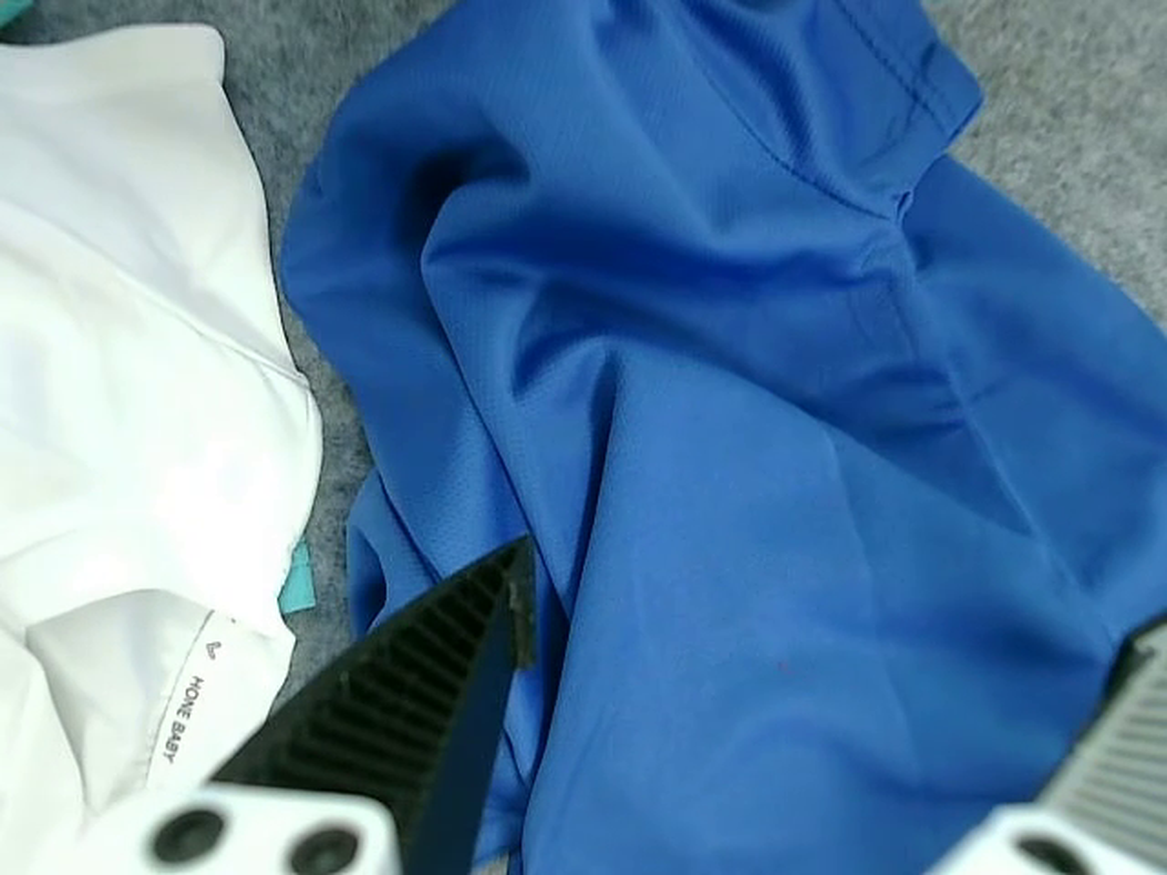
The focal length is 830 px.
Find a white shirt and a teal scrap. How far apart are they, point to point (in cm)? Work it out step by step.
White shirt: pixel (128, 365), depth ~ 20.3 cm
Teal scrap: pixel (294, 580), depth ~ 23.1 cm
Offset across the image ~ 6.6 cm
Depth offset = 23.1 - 20.3 = 2.8 cm
Straight-line distance = sqrt(offset across the image**2 + depth offset**2) = sqrt(6.6**2 + 2.8**2) = 7.2 cm
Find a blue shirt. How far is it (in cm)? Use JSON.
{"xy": [766, 420], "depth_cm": 22.3}
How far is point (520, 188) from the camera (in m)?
0.201
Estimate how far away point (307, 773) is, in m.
0.082
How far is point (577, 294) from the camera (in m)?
0.219
